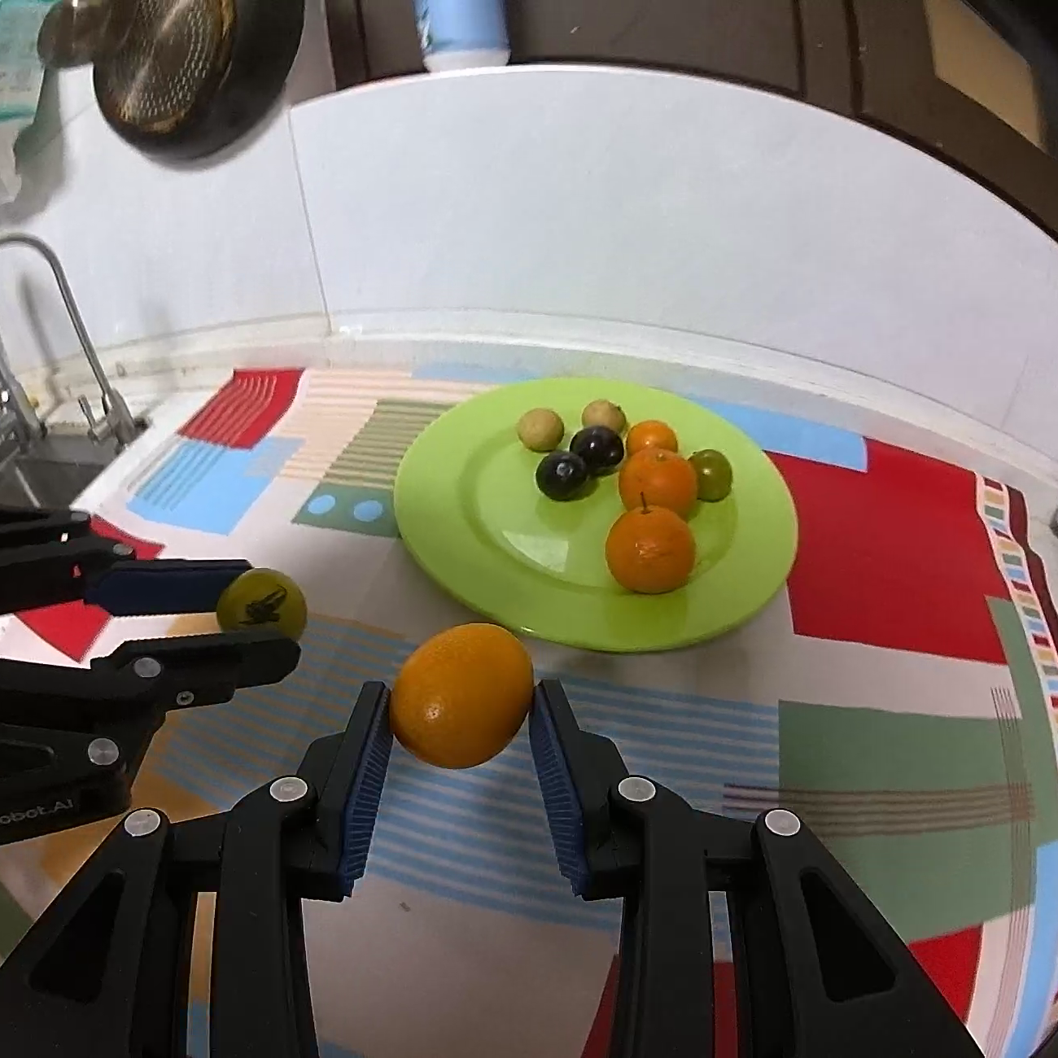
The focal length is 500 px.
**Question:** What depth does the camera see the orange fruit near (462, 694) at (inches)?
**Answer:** Roughly 4.0 inches.

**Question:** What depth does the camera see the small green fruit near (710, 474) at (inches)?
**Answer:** Roughly 9.6 inches.

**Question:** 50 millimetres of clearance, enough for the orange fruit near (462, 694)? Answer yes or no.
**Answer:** Yes

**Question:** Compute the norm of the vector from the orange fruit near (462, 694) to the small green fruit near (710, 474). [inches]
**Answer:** ~8.3 inches

